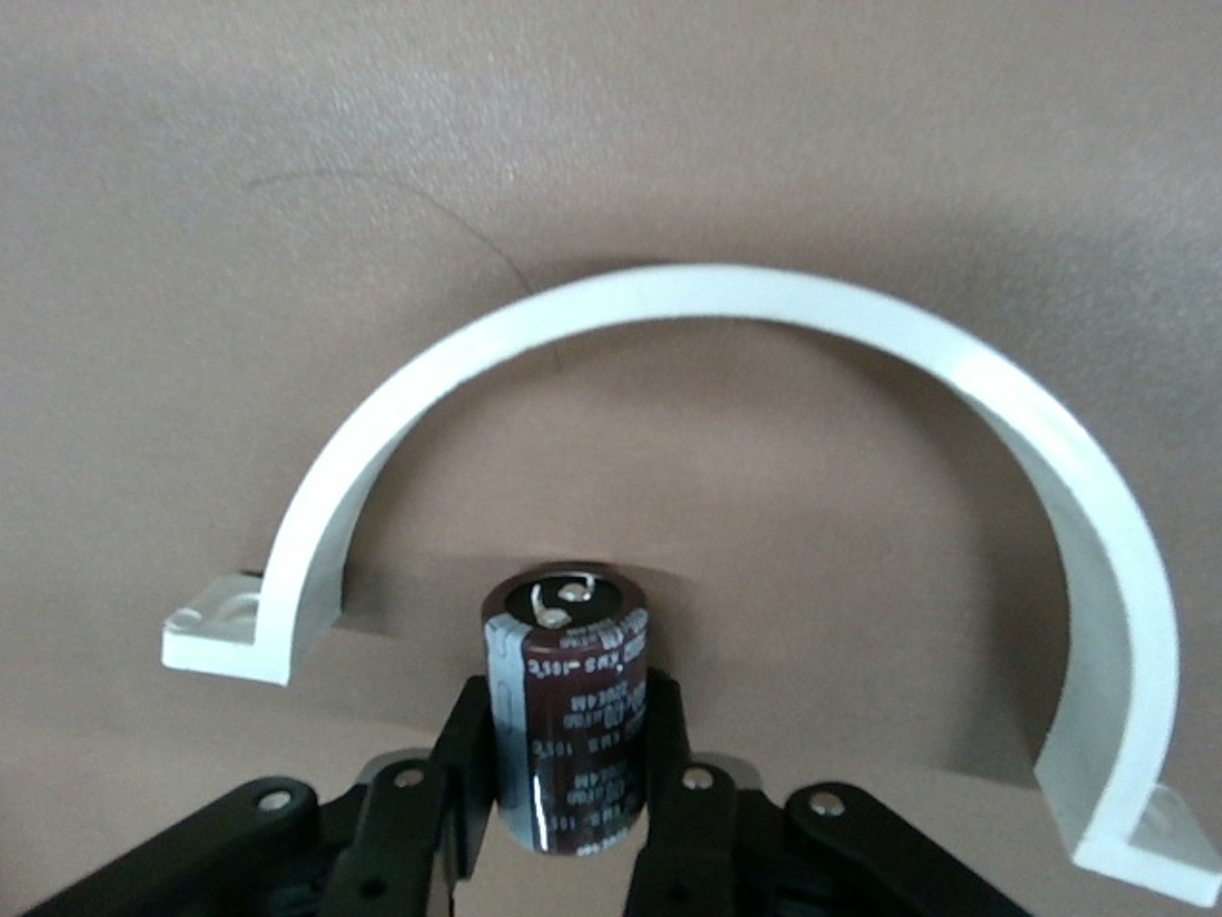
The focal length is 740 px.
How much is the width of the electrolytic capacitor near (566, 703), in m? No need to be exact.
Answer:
0.03 meters
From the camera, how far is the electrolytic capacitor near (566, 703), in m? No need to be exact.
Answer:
0.13 meters
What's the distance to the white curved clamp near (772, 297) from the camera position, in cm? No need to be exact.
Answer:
11 centimeters
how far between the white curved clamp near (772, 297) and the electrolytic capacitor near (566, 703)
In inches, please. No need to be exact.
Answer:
3 inches
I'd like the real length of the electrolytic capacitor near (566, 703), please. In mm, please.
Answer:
53 millimeters
